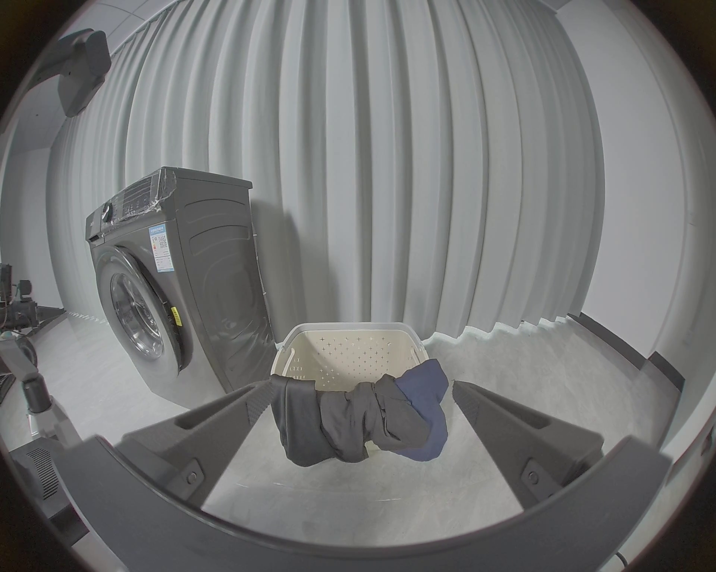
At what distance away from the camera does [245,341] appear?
0.622 metres

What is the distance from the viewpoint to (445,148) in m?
0.704

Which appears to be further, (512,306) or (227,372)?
(512,306)

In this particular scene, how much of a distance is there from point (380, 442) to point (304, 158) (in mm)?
1000

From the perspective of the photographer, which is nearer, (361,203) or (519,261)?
(361,203)

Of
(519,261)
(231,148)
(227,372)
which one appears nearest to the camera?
(227,372)

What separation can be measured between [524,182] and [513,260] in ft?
1.450

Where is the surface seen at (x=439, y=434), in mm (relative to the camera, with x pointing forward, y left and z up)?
(418, -216, -399)

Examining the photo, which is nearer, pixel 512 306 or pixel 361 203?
pixel 361 203

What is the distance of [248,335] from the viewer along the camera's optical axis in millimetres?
643

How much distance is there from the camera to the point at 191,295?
1.266 ft

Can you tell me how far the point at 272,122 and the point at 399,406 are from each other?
1147mm

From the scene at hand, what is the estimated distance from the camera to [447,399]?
26.59 inches

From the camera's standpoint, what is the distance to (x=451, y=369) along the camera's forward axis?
83.1cm

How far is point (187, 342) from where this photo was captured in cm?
41.1

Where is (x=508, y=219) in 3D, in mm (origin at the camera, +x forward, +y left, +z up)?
(815, -767, 340)

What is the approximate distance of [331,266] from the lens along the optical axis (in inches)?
37.71

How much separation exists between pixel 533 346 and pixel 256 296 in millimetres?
1497

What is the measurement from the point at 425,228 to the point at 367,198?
0.972 feet

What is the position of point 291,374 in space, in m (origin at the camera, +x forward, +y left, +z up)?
(0.503, 0.190, -0.251)

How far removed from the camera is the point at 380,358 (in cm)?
64.8

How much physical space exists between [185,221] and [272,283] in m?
0.567

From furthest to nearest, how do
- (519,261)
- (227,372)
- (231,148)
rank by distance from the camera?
1. (519,261)
2. (231,148)
3. (227,372)
